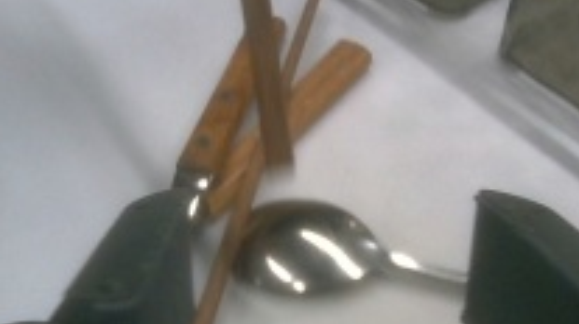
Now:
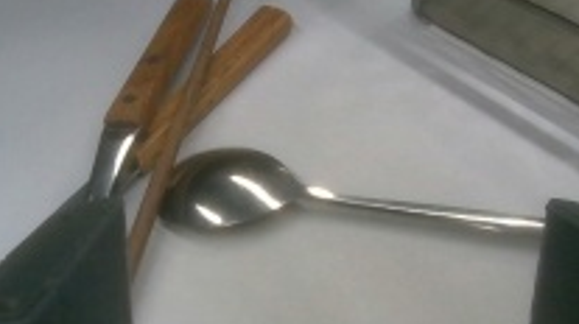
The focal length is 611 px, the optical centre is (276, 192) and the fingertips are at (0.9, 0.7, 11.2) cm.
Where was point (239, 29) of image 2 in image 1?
[316, 64]
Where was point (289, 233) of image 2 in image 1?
[369, 303]
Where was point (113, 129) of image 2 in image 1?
[186, 175]
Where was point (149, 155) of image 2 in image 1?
[223, 199]
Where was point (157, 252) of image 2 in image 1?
[229, 313]
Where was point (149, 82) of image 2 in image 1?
[223, 122]
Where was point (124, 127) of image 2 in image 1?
[197, 172]
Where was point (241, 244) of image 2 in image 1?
[318, 311]
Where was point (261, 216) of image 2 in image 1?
[341, 284]
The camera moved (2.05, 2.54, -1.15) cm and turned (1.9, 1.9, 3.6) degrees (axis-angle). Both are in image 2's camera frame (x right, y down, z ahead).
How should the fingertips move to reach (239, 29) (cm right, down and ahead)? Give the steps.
Same point in image 1: (316, 64)
Lens distortion: small
Without the rotation = (316, 64) rotated by (-1.9, -1.9, -3.6) degrees = (288, 84)
Parallax in y = 84 − 29 = 55 px
Pixels from centre = 84 − 192 = -108 px
Depth = (focal length × move down − pixels from centre × move ahead) ÷ parallax = (611 × 2.54 − (-108) × (-1.15)) ÷ 55 = (1551.94 − 124.2) ÷ 55 = 1427.74 ÷ 55 = 26.0 cm
Right of the camera = (x − centre x) × depth ÷ focal length = (239 − 276) × 26.0 ÷ 611 = -1.6 cm
Down from the camera = (y − centre y) × depth ÷ focal length = (29 − 192) × 26.0 ÷ 611 = -6.9 cm
From the fingertips = (right, down, depth) − fingertips = (-1.6, -6.9, 26.0) − (0.9, 0.7, 11.2) = (-2.5, -7.6, 14.8) cm
Between the fingers? no
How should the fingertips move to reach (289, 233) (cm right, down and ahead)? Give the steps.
Same point in image 1: (369, 303)
Lens distortion: small
Without the rotation = (369, 303) rotated by (-1.9, -1.9, -3.6) degrees = (356, 318)
Parallax in y = 318 − 233 = 85 px
Pixels from centre = 318 − 192 = 126 px
Depth = (focal length × move down − pixels from centre × move ahead) ÷ parallax = (611 × 2.54 − 126 × (-1.15)) ÷ 85 = (1551.94 − (-144.9)) ÷ 85 = 1696.84 ÷ 85 = 20.0 cm
Right of the camera = (x − centre x) × depth ÷ focal length = (289 − 276) × 20.0 ÷ 611 = 0.4 cm
Down from the camera = (y − centre y) × depth ÷ focal length = (233 − 192) × 20.0 ÷ 611 = 1.3 cm
From the fingertips = (right, down, depth) − fingertips = (0.4, 1.3, 20.0) − (0.9, 0.7, 11.2) = (-0.5, 0.6, 8.8) cm
Between the fingers? no
